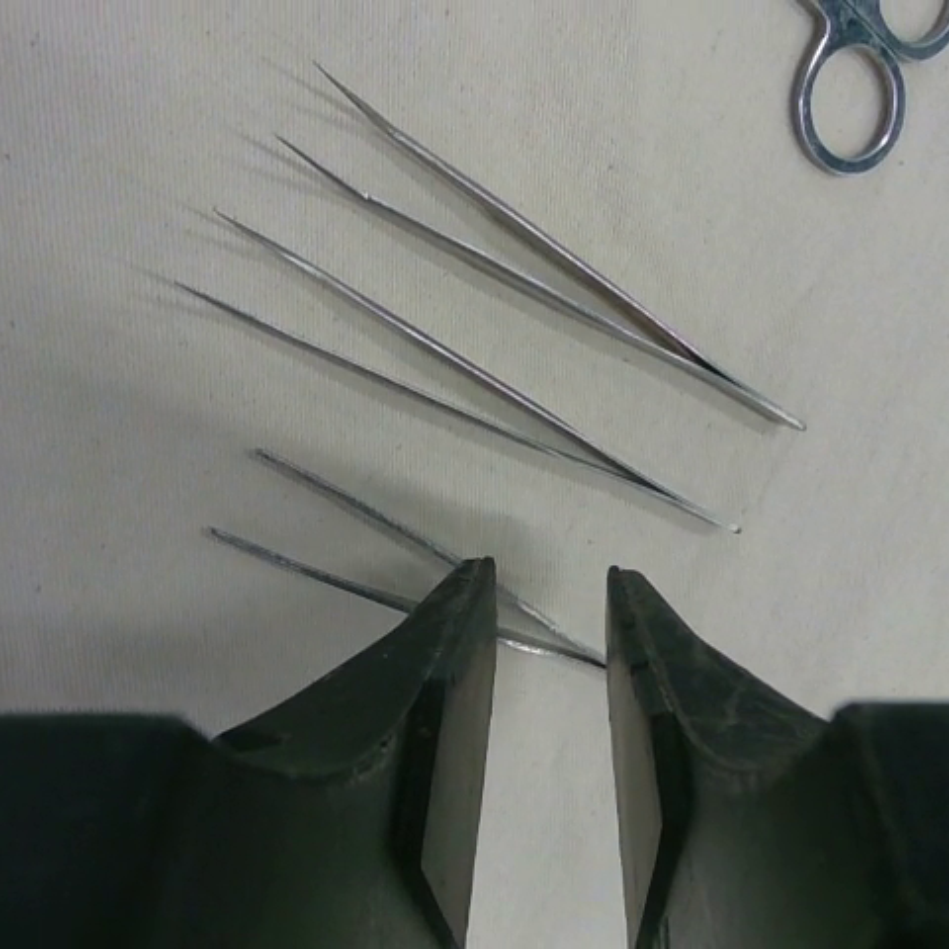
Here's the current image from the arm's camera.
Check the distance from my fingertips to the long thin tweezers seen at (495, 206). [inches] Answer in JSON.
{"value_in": 2.5}
